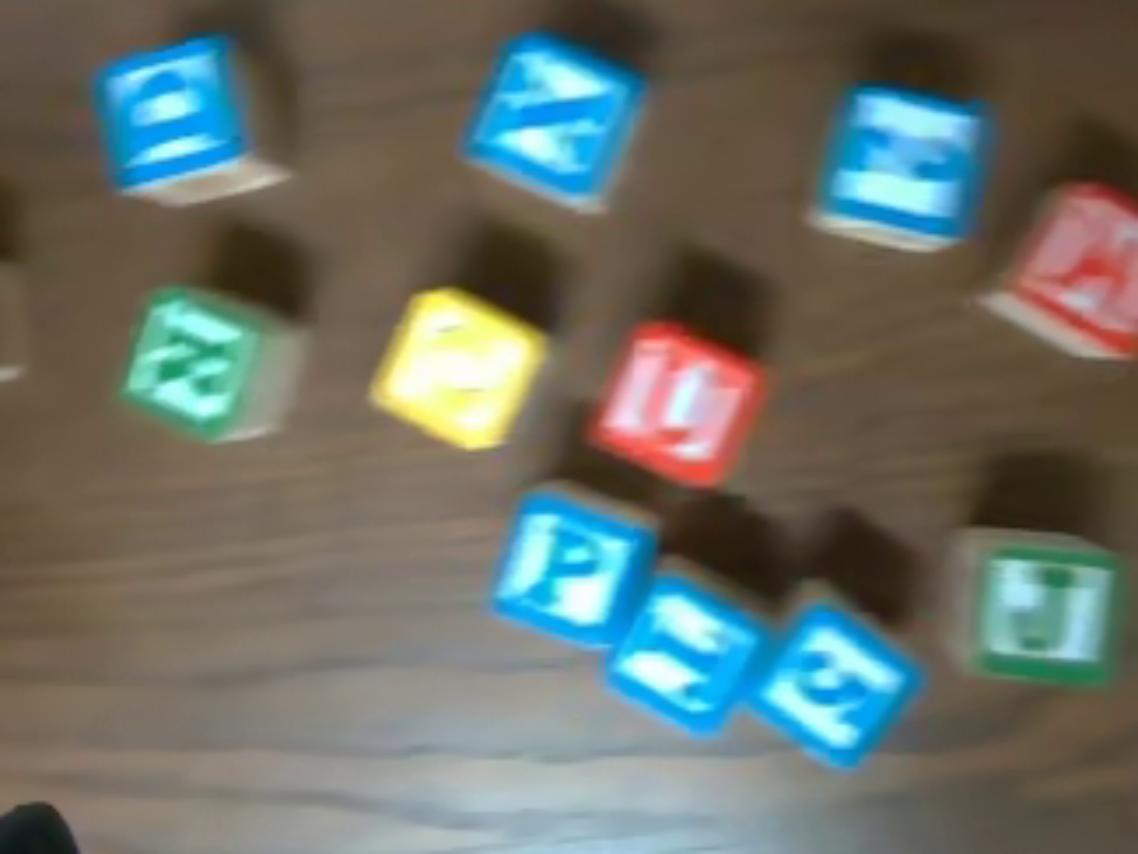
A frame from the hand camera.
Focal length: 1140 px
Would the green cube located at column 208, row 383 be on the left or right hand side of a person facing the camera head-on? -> Right
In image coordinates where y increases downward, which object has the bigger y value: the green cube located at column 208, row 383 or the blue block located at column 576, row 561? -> The blue block
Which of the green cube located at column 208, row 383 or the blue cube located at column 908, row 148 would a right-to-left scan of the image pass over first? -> The blue cube
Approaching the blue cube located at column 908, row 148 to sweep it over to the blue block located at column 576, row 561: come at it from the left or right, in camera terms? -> Right
